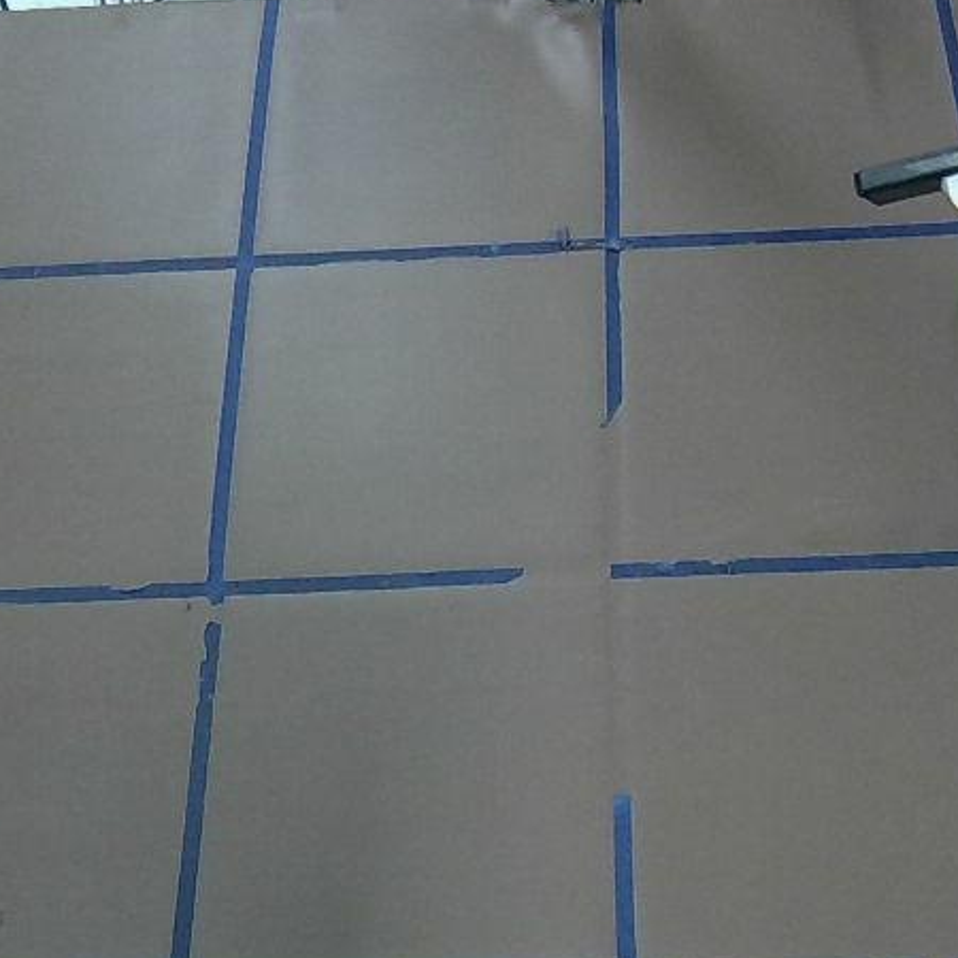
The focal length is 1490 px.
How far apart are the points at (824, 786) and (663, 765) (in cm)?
9.0
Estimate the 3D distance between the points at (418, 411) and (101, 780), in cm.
29.4
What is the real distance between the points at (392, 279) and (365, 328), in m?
0.044
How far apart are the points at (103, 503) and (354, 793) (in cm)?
25.3
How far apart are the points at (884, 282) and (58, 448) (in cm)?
53.6
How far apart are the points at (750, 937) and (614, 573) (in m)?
0.226
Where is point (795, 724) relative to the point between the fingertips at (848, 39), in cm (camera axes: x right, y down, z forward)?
3.8, 24.1, 38.7
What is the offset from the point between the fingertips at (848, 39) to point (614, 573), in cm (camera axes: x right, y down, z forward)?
-6.2, 15.5, 43.3
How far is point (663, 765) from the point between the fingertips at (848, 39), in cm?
46.6
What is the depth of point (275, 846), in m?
0.827
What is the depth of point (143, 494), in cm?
92.2
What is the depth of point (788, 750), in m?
0.833
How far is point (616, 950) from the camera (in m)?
0.792
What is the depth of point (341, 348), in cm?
95.8
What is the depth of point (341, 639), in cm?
87.4
